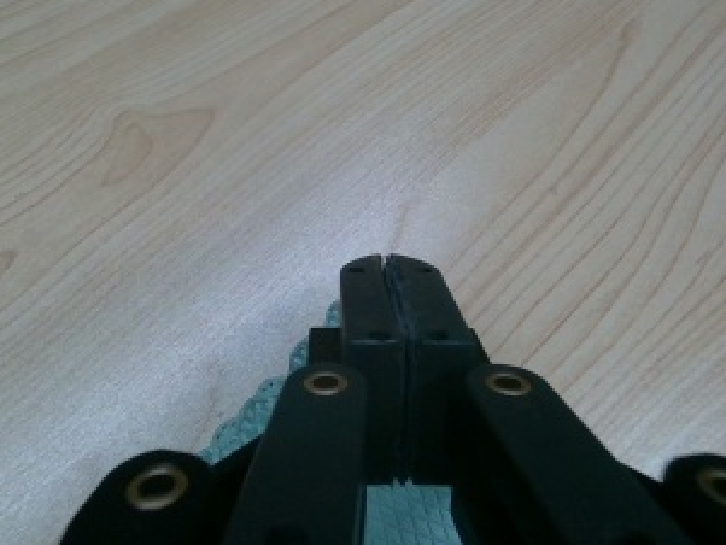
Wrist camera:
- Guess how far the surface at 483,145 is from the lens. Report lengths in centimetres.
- Roughly 15.6 centimetres
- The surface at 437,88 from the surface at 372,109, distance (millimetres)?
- Roughly 23 millimetres
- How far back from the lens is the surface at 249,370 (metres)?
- Roughly 0.121 metres
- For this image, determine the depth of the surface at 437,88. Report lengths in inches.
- Roughly 6.4 inches
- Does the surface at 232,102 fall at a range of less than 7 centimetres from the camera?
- Nope
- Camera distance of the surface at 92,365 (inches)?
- Roughly 4.6 inches
